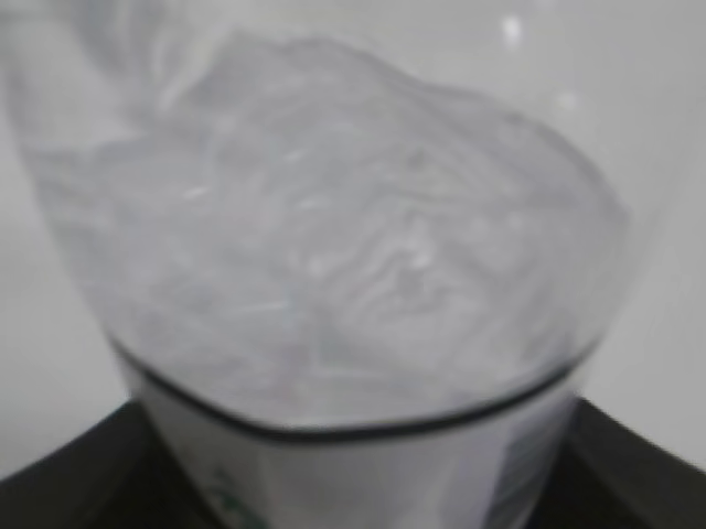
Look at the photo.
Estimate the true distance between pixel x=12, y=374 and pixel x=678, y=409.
Roughly 36 centimeters
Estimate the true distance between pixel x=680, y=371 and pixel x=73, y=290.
Roughly 36 centimeters
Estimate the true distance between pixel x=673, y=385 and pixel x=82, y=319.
Roughly 35 centimeters
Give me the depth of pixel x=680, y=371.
Roughly 35 centimeters
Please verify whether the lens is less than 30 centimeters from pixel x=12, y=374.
Yes
